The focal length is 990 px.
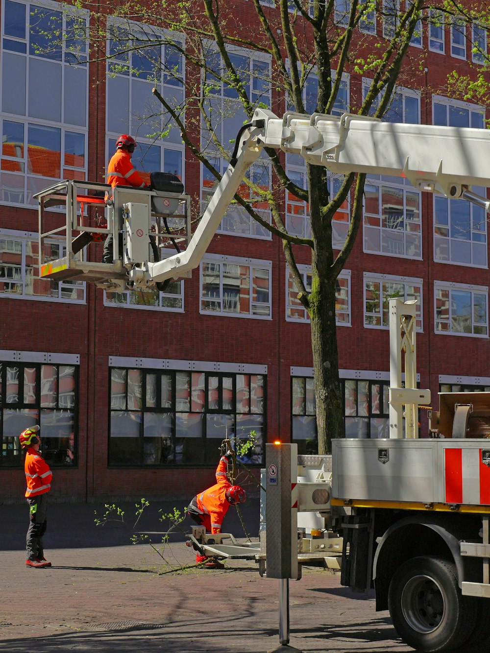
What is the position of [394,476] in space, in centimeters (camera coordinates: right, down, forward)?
(121, 121, 805)

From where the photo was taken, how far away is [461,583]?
292 inches

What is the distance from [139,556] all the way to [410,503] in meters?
8.07

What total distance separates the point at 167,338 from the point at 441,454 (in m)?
22.0

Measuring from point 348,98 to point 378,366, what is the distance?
9.21m

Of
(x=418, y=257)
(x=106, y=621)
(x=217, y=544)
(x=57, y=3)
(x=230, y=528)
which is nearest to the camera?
(x=106, y=621)

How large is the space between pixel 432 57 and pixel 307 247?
9552 millimetres

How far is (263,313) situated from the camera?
3153 cm

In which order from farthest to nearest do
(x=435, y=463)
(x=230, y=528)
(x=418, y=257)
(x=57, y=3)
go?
(x=418, y=257) > (x=57, y=3) > (x=230, y=528) > (x=435, y=463)

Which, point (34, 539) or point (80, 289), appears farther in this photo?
point (80, 289)

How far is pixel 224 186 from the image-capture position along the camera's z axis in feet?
31.1

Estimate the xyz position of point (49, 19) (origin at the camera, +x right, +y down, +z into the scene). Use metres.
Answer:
(-5.42, -8.49, 27.48)

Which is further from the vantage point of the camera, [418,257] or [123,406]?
[418,257]

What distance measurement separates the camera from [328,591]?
11648mm

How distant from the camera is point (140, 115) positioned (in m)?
28.6

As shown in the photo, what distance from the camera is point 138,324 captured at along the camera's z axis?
28609 millimetres

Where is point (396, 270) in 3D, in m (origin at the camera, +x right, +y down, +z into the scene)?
(5.29, -1.97, 34.78)

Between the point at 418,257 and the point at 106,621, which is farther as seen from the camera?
the point at 418,257

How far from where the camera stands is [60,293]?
89.4 feet

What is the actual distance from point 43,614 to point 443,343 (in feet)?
91.4

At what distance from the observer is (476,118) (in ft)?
122

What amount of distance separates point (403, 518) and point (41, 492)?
723 centimetres

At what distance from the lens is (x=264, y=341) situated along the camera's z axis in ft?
103
